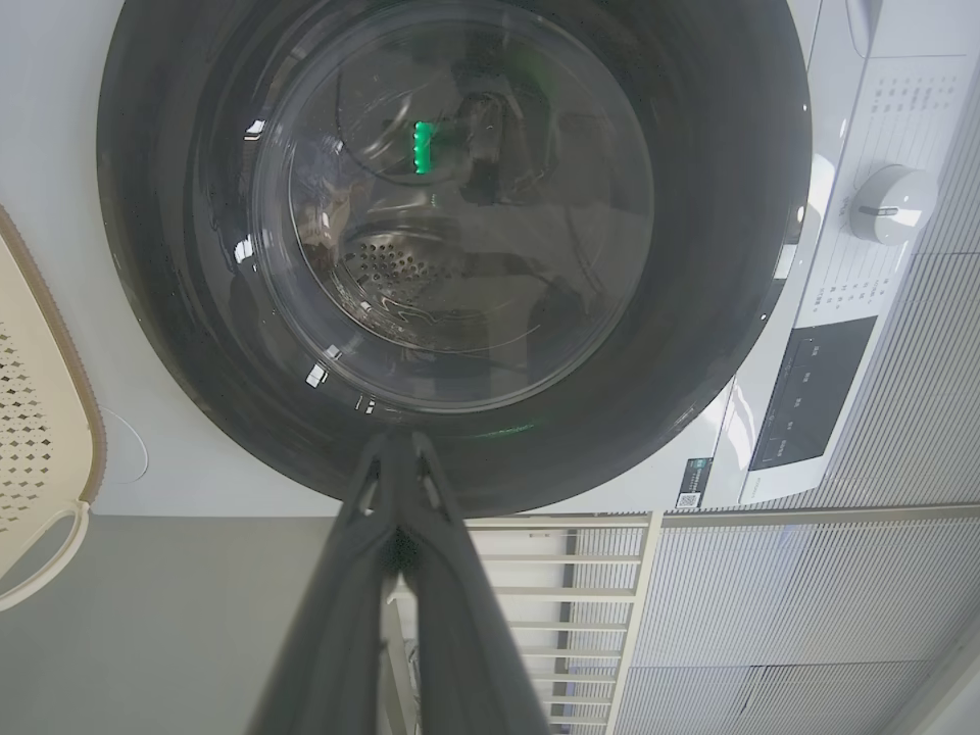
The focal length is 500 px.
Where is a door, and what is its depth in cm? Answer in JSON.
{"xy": [452, 449], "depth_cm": 43.8}
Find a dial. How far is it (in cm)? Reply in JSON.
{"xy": [887, 204], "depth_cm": 34.9}
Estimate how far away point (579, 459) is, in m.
0.425
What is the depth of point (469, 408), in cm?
43.6
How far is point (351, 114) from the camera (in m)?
0.365
